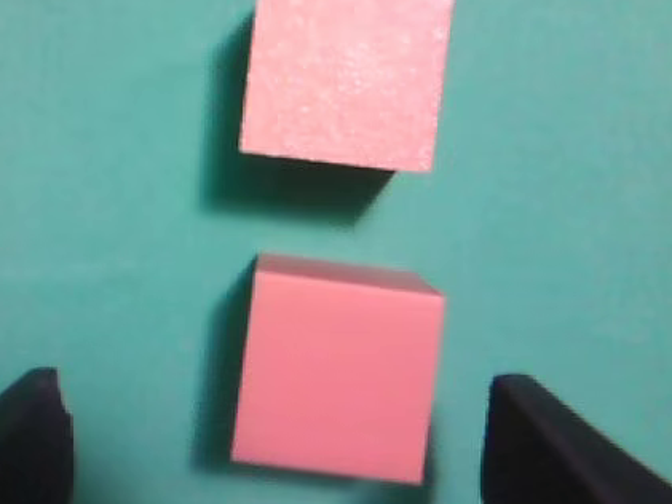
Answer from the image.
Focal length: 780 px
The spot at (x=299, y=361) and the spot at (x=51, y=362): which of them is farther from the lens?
the spot at (x=51, y=362)
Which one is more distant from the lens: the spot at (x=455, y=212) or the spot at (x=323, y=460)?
the spot at (x=455, y=212)
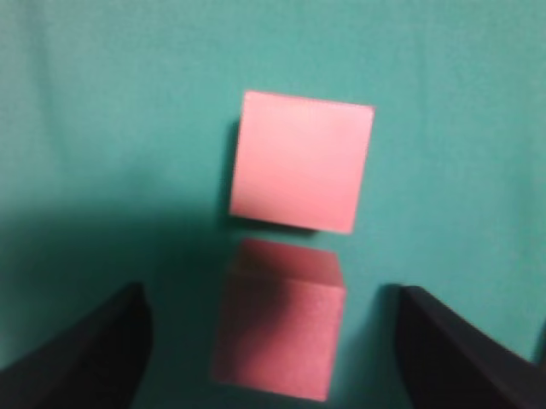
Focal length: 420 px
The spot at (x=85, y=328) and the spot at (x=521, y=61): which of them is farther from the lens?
the spot at (x=521, y=61)
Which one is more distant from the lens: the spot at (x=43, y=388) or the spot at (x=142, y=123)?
the spot at (x=142, y=123)
